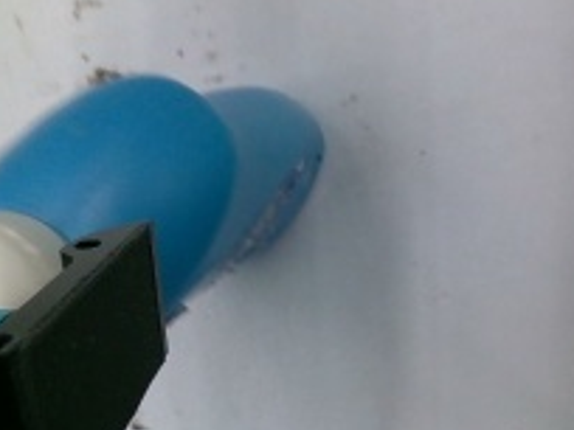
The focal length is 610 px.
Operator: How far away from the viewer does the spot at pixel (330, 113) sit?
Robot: I'd estimate 285 millimetres.
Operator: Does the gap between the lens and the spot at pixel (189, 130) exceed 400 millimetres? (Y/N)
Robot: N
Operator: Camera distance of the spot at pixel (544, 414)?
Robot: 287 millimetres from the camera.
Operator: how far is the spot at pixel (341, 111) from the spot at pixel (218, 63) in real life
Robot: 61 millimetres
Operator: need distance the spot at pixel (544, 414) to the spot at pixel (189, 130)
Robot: My estimate is 240 millimetres.
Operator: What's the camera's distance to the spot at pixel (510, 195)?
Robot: It's 275 millimetres away.
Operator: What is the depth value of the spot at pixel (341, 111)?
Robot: Roughly 284 millimetres from the viewpoint.
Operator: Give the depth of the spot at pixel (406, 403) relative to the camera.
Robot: 300 millimetres, roughly.
